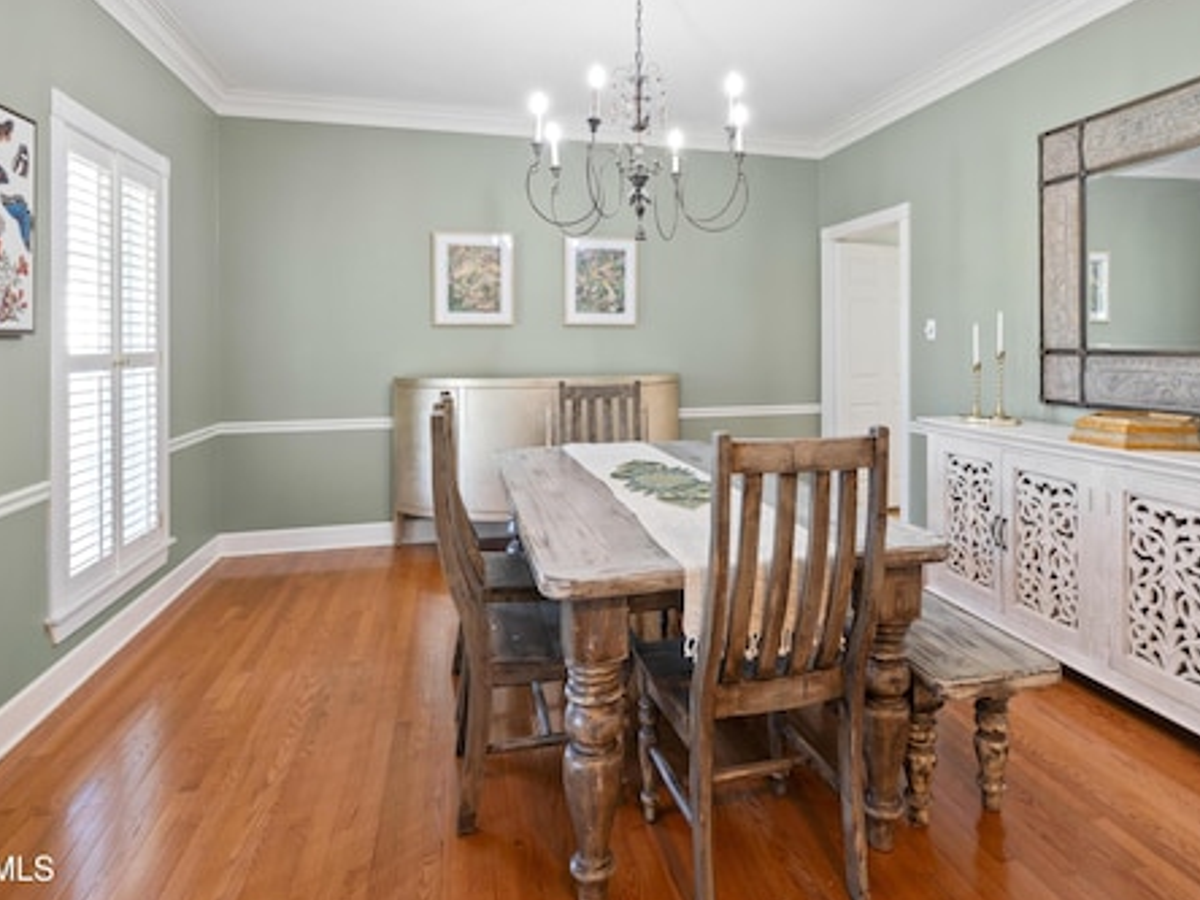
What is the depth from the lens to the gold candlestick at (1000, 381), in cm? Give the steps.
Edges: (997, 339), (1014, 424)
True size parallel to the image plane ≈ 39.7 cm
Size in the image = √((1014 - 997)² + (424 - 339)²) = 87 px
Focal length ≈ 790 px
Depth = focal length · true size / size in the image = 790 · 39.7 / 87 = 360.5 cm
